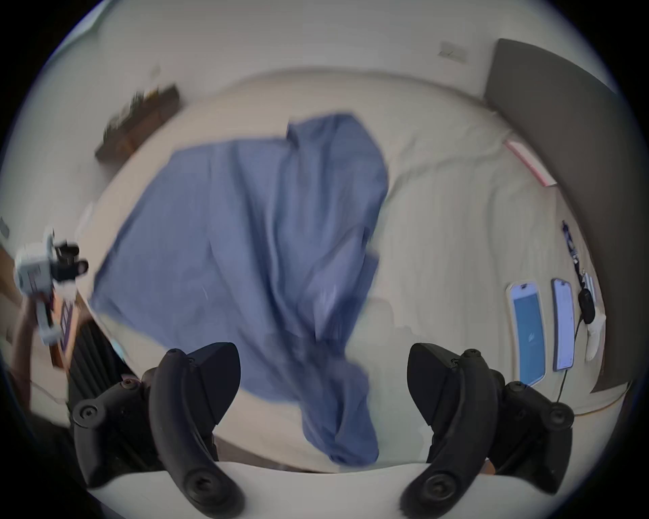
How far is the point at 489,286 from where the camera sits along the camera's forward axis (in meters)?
0.19

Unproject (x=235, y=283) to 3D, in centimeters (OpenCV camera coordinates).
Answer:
(-10.8, 2.9, 21.5)

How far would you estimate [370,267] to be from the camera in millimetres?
212

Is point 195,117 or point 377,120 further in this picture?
point 195,117

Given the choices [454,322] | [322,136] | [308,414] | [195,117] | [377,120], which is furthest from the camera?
[195,117]

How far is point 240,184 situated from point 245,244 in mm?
139

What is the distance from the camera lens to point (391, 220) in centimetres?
24.3

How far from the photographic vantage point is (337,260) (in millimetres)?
207

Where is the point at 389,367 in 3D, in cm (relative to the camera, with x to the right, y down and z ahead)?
(6.6, 10.9, 16.8)

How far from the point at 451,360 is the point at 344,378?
13.1 cm

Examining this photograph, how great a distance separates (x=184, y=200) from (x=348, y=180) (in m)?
0.33

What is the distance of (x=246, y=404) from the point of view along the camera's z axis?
0.540ft

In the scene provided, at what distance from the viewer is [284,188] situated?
0.924ft

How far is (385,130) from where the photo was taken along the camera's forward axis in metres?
0.35

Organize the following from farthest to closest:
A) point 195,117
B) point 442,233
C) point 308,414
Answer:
point 195,117 > point 442,233 > point 308,414

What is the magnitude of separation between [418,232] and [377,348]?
0.504ft

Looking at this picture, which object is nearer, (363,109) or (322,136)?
(322,136)

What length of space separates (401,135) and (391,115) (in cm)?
12.4

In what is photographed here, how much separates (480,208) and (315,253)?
279 millimetres

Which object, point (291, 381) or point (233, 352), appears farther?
point (291, 381)

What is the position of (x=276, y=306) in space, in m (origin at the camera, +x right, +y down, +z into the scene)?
(-0.054, 0.052, 0.206)

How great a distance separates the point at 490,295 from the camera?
0.18 m

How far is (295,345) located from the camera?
0.616 ft
